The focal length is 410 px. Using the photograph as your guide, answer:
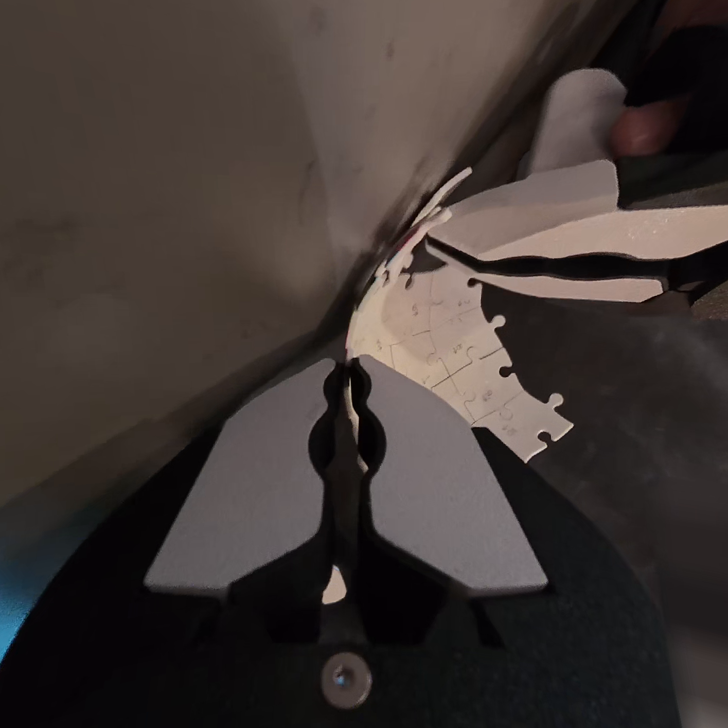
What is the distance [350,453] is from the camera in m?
0.19

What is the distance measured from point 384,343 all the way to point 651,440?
0.26m

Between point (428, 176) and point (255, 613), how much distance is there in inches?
4.50

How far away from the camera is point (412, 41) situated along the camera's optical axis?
0.07m

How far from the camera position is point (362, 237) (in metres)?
0.11

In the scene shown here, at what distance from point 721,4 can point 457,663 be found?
193 millimetres

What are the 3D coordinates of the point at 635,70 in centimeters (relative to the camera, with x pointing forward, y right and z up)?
(17.3, 10.5, 11.3)

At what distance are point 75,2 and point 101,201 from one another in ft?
0.05

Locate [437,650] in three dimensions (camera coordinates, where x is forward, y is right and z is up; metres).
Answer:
(0.049, 0.009, -0.036)

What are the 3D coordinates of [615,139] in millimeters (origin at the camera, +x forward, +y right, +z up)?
(128, 73, 64)

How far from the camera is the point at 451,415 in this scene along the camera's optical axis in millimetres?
99

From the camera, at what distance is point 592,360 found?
0.32 meters

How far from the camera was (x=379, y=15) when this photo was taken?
5.4 centimetres

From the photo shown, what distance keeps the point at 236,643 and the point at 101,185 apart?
2.18 inches

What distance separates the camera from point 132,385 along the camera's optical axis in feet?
0.20

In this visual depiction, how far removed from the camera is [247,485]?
3.07 inches

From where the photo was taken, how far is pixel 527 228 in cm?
13.1
